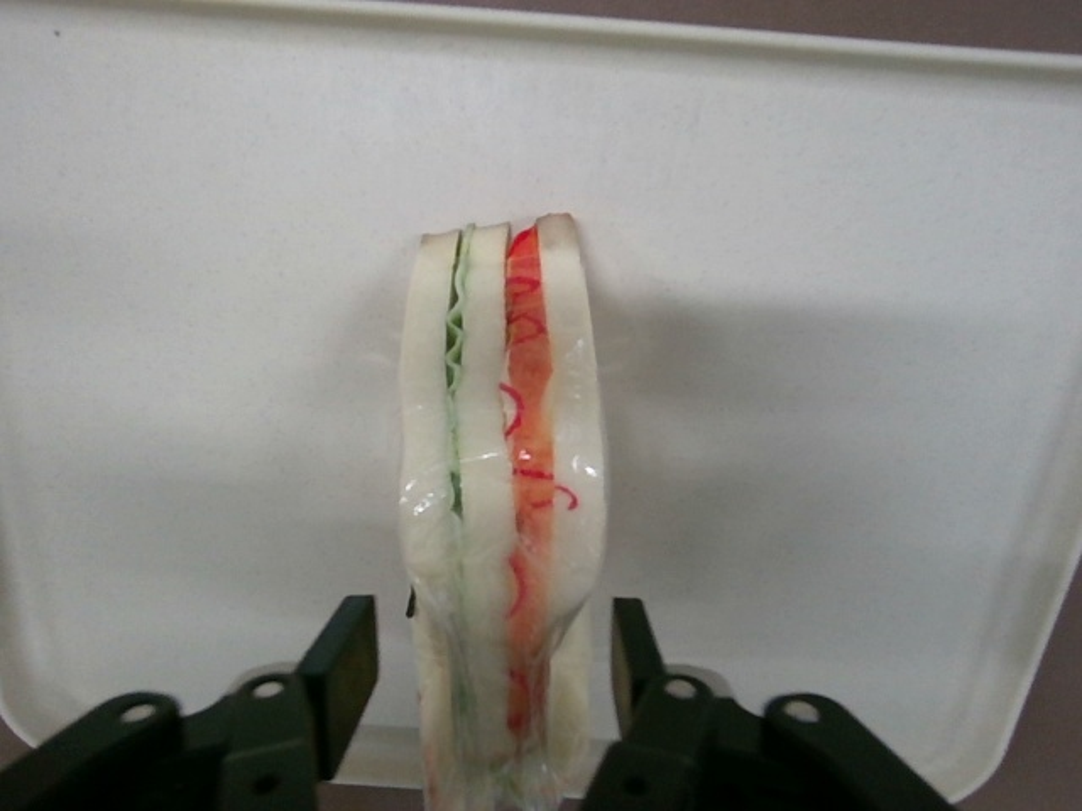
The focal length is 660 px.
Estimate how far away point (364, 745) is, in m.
0.26
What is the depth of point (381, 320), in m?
0.21
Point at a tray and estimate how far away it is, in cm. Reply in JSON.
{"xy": [846, 254], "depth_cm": 19.7}
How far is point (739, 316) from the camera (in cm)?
20.4
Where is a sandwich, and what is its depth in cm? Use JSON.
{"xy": [502, 490], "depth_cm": 14.0}
